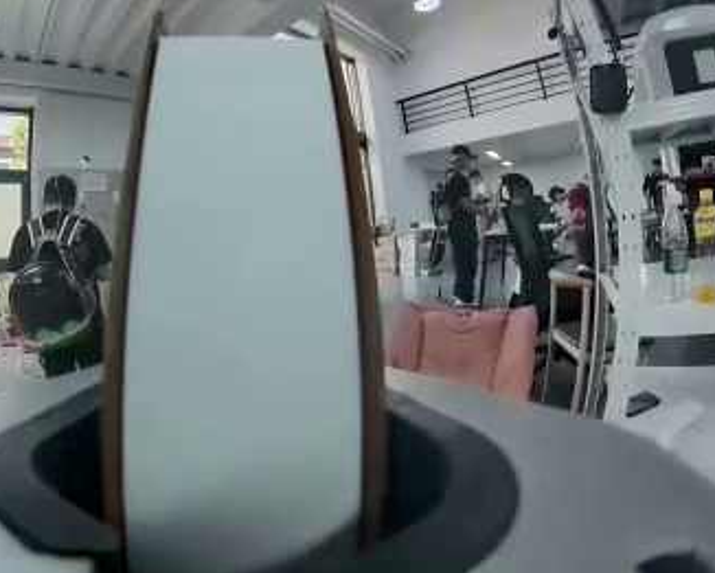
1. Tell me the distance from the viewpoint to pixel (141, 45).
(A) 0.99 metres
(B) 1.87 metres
B
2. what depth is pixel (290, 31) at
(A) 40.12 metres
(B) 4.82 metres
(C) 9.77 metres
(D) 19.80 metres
B
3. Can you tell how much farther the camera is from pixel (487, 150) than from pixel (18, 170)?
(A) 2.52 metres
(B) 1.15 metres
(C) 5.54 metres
C
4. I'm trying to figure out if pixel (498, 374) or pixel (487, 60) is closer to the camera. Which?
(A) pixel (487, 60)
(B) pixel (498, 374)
B
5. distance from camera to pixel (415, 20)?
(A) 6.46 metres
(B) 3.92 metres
A
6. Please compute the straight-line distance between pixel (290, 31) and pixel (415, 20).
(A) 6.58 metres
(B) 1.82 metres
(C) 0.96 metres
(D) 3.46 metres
D
